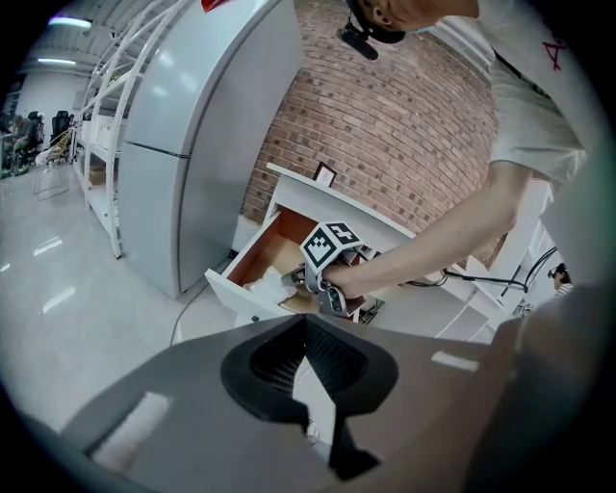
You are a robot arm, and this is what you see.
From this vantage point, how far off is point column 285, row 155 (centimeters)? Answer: 81cm
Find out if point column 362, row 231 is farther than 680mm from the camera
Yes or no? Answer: No
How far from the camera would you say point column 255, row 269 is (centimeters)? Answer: 40cm
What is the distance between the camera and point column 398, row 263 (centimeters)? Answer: 20cm
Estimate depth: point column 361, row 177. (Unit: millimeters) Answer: 802mm
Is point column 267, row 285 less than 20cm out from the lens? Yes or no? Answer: No
